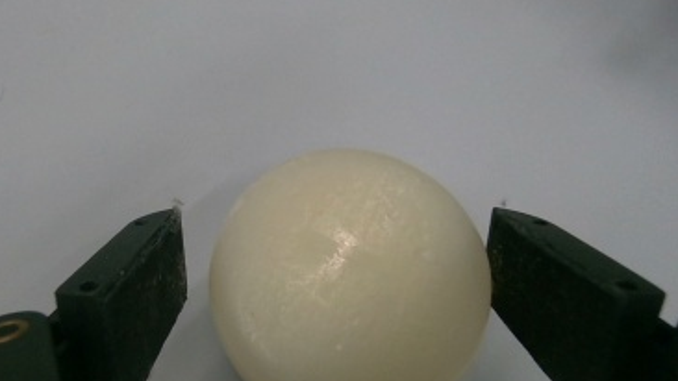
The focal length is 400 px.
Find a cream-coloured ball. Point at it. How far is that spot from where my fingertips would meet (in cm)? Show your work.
Where the fingertips would meet: pixel (327, 235), depth ≈ 11.4 cm
Cream-coloured ball: pixel (351, 283), depth ≈ 8.7 cm
Ahead = object depth - fingertip depth = 8.7 - 11.4 = -2.7 cm
Right of the fingertips ≈ 0.3 cm
Down from the fingertips ≈ 0.9 cm
Total distance = √(ahead² + right² + down²) = √((-2.7)² + 0.3² + 0.9²) = 2.9 cm
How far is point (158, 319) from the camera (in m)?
0.081
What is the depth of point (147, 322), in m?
0.076
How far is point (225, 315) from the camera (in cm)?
8.8
